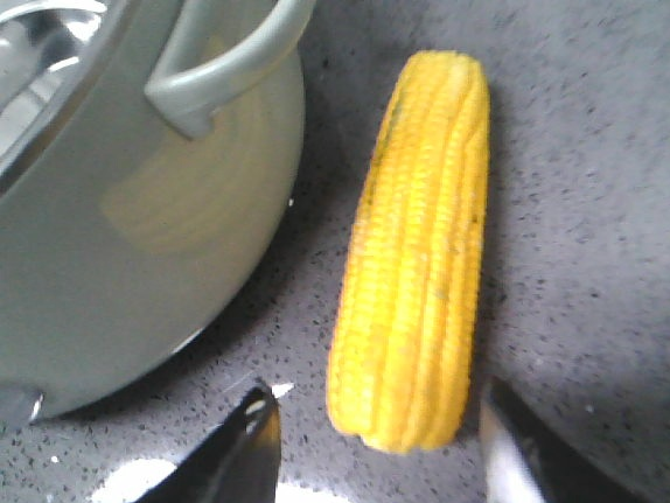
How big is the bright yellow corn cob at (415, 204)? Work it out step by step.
Physical size ~ 15.2 cm
Edge pixels: (391, 450), (430, 51)
Apparent size = sqrt((430 - 391)**2 + (450 - 51)**2) = 401 px
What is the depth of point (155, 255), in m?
0.178
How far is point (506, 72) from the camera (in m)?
0.265
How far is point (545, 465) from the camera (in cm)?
8.1
